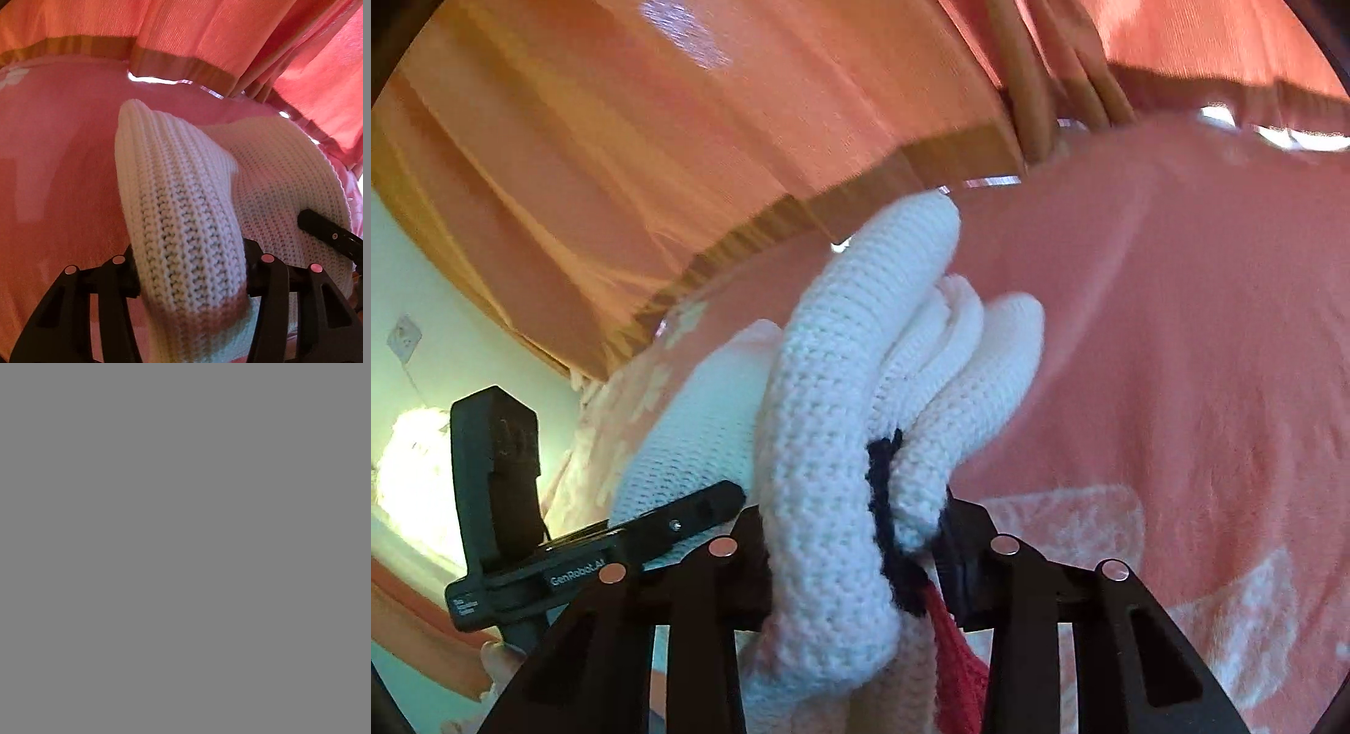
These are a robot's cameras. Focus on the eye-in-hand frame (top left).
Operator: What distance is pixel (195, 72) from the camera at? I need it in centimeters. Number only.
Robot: 35.2
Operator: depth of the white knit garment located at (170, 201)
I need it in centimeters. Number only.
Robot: 8.7
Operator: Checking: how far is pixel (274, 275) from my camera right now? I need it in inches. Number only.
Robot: 2.6
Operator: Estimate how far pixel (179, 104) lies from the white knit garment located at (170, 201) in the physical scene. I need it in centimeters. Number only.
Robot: 28.3
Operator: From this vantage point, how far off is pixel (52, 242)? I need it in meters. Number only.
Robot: 0.129
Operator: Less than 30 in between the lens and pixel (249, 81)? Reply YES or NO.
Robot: YES
